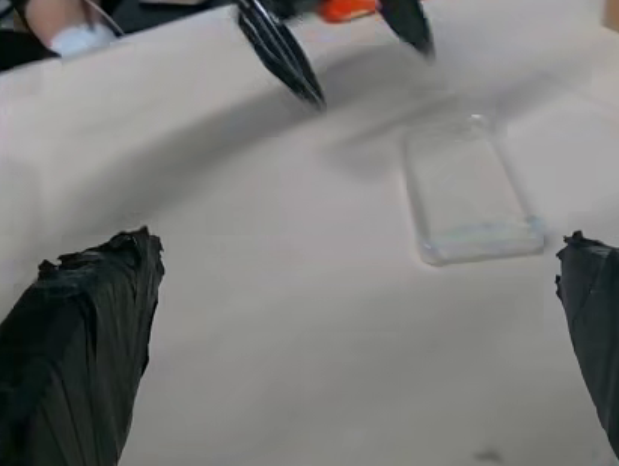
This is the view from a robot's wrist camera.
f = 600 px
Tell me the depth offset from the spot at (437, 288) to the spot at (595, 55). Answer in cm. Use a full sentence.
The depth gap between the spot at (437, 288) and the farther spot at (595, 55) is 14.4cm.
If you measured from the camera, would the spot at (36, 340) or the spot at (27, 183) be closer? Use a full sentence.
Comparing how far the spot at (36, 340) and the spot at (27, 183) are from the camera, the nearer is the spot at (36, 340).
Estimate the distance that separates the spot at (163, 172) and the spot at (73, 377). Answer in cm. Use a full sentence.
The spot at (163, 172) and the spot at (73, 377) sit about 32.2cm from each other.
How far from the spot at (27, 183) is the spot at (36, 340)? Answer in cm. Use a full sentence.
The actual distance between the spot at (36, 340) and the spot at (27, 183) is close to 37.9cm.
Does the camera see the spot at (558, 220) at a greater distance than the spot at (73, 377)?
yep
